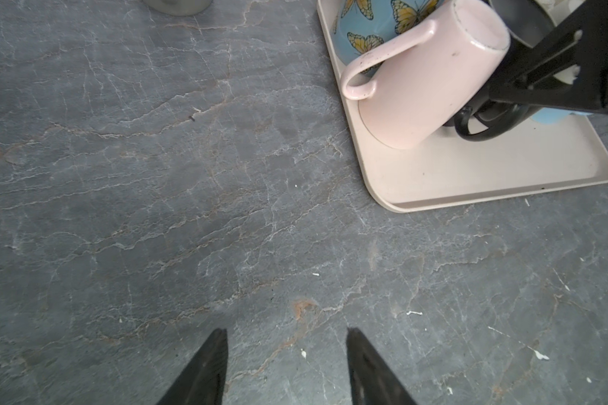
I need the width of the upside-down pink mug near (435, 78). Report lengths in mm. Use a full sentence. The true width of the upside-down pink mug near (435, 78) is 75 millimetres.
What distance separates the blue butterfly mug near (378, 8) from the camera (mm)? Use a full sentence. Measured from the camera, the blue butterfly mug near (378, 8) is 222 millimetres away.
